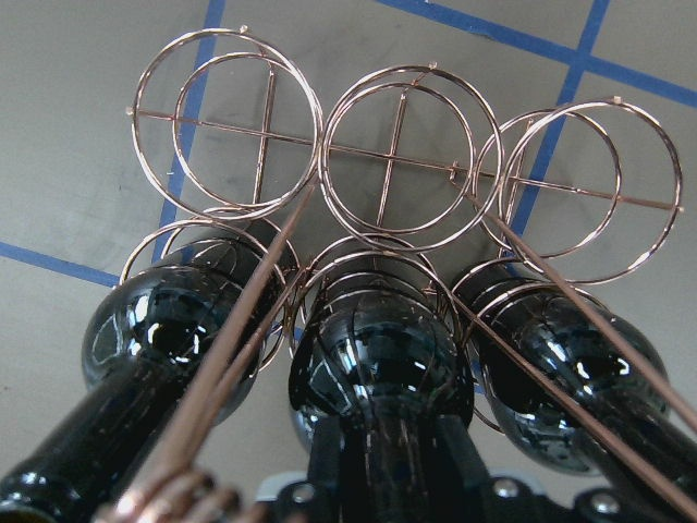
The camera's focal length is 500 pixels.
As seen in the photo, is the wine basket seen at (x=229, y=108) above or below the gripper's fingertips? above
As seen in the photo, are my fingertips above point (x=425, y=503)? yes
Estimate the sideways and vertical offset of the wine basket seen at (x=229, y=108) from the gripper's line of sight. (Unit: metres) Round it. left 0.09, then up 0.14
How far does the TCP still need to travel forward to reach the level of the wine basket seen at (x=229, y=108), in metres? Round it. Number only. 0.19
